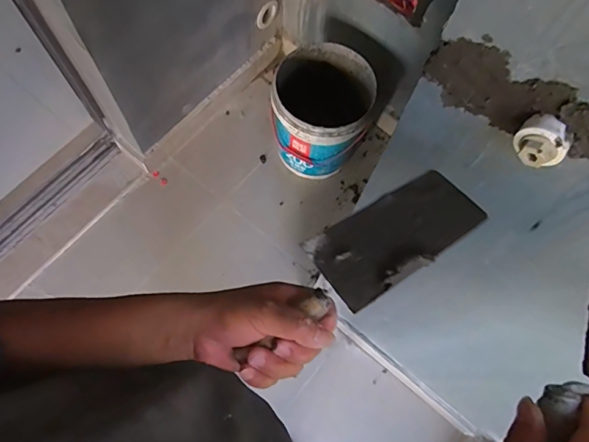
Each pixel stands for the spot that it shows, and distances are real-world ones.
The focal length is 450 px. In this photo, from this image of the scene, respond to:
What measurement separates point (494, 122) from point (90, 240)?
1.466 metres

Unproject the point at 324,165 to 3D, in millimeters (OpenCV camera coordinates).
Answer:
(101, -188, 1531)

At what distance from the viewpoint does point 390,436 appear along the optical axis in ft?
4.377

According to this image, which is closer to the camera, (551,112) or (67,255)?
(551,112)

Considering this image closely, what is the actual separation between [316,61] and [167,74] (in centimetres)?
48.0

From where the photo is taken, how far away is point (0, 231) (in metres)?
1.514

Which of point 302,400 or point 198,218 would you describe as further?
point 198,218

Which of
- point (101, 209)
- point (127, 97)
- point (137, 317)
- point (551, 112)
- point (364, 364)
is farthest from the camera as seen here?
point (101, 209)

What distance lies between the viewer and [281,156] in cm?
163.4

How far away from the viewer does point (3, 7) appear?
1821 millimetres

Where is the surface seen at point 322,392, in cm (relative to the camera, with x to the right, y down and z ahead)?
(8.8, 53.0, 139.7)

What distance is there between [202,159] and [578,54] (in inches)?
57.79

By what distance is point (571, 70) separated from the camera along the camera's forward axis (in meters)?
0.301

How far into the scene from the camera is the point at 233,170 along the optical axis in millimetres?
1641

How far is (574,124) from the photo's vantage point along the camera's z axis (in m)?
0.329

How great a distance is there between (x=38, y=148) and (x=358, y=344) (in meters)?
1.306

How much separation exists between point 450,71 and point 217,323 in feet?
0.936

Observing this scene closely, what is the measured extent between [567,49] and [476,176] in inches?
6.88

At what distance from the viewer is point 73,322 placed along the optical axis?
0.384m

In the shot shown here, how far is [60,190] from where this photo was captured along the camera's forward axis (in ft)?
5.157

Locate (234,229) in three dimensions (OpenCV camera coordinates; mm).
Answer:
(-214, 30, 1622)

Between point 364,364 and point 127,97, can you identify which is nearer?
point 127,97

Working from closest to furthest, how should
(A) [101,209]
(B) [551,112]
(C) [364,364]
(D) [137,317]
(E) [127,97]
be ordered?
(B) [551,112]
(D) [137,317]
(E) [127,97]
(C) [364,364]
(A) [101,209]
